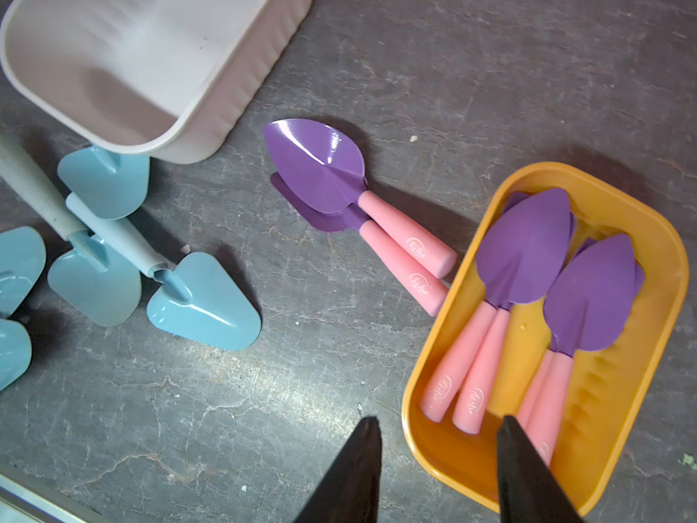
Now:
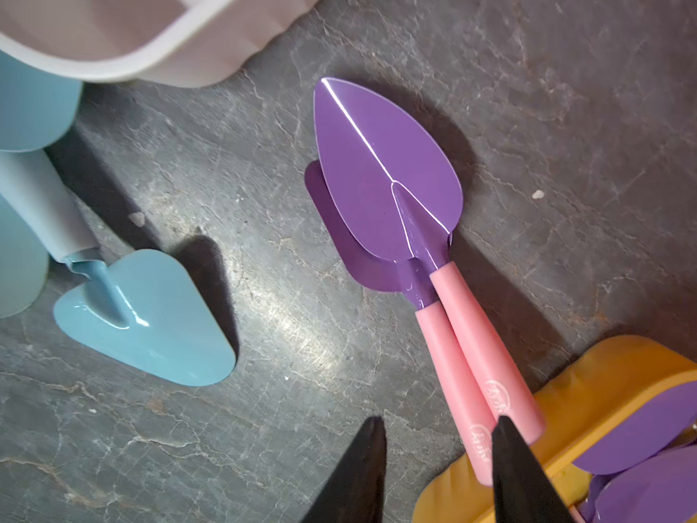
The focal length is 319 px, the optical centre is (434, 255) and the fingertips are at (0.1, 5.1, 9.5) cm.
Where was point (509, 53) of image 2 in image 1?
[363, 74]
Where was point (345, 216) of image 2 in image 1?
[301, 195]
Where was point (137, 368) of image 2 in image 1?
[201, 343]
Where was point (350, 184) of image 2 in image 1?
[298, 176]
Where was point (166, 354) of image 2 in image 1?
[217, 327]
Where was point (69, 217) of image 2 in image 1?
[149, 249]
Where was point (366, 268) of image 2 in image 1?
[324, 222]
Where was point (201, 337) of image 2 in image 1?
[237, 307]
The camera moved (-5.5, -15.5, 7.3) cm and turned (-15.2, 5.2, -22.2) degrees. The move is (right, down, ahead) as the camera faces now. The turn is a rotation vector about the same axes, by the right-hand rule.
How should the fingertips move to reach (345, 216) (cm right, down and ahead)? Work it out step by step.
In image 1: (301, 195)
Lens distortion: small
Corrected for the turn = (301, 195) rotated by (15.2, -5.2, 22.2) degrees = (304, 36)
Shift in y = 36 - 216 = -180 px
Pixels from centre = 36 - 255 = -219 px
Depth = (focal length · move down - pixels from centre · move ahead) / shift = (319 · (-15.5) - (-219) · 7.3) / (-180) = (-4944.5 - (-1598.7)) / (-180) = -3345.8 / (-180) = 18.6 cm
Right of the camera ≈ -5.2 cm
Down from the camera ≈ -2.1 cm
Offset = (right, down, depth) - fingertips = (-5.2, -2.1, 18.6) - (0.1, 5.1, 9.5) = (-5.3, -7.2, 9.1) cm
Would the fingertips close on that exact spot? no
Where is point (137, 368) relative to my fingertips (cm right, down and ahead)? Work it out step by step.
In image 1: (201, 343)
Lens distortion: small
Corrected for the turn = (201, 343) rotated by (15.2, -5.2, 22.2) degrees = (153, 155)
Shift in y = 155 - 368 = -213 px
Pixels from centre = 155 - 255 = -100 px
Depth = (focal length · move down - pixels from centre · move ahead) / shift = (319 · (-15.5) - (-100) · 7.3) / (-213) = (-4944.5 - (-730)) / (-213) = -4214.5 / (-213) = 19.8 cm
Right of the camera ≈ -18.5 cm
Down from the camera ≈ 6.6 cm
Offset = (right, down, depth) - fingertips = (-18.5, 6.6, 19.8) - (0.1, 5.1, 9.5) = (-18.6, 1.5, 10.3) cm
Would the fingertips close on that exact spot? no
